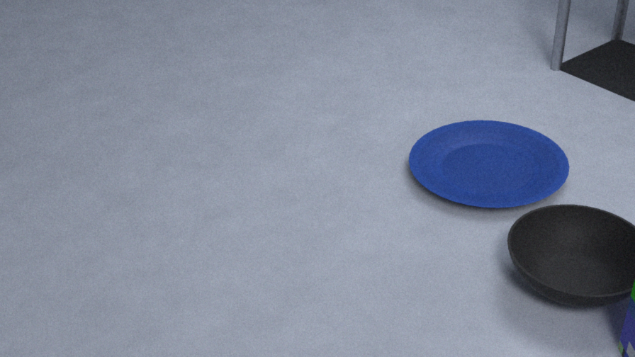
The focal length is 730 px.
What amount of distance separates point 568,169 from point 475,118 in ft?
0.60

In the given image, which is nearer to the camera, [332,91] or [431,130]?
[431,130]

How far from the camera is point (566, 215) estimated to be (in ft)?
2.67

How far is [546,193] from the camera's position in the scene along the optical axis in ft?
2.90

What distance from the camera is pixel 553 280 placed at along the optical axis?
77.7cm

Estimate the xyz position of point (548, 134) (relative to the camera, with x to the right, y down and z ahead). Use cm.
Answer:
(32.0, -6.1, 101.7)

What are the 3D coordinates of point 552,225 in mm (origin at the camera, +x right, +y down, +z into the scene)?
(261, 52, 815)

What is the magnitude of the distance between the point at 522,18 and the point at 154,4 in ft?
2.41

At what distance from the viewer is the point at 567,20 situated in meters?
1.12

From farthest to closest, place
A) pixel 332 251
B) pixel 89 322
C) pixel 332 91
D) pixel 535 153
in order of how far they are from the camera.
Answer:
pixel 332 91 → pixel 535 153 → pixel 332 251 → pixel 89 322

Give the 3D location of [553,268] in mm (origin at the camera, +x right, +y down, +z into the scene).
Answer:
(254, 97, 792)

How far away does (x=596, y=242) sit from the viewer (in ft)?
2.63

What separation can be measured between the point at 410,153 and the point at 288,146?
176mm

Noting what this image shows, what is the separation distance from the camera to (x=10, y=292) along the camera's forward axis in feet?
2.69

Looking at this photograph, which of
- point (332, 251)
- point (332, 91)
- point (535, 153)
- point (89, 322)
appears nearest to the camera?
point (89, 322)

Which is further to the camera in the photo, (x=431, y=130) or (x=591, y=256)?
(x=431, y=130)

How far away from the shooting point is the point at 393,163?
3.219 feet

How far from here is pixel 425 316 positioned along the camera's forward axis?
2.466 feet

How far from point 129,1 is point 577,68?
2.983ft

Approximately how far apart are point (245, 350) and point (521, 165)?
1.460 ft

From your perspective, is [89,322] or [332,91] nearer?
[89,322]

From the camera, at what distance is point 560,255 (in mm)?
807

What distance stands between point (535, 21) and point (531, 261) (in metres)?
0.67
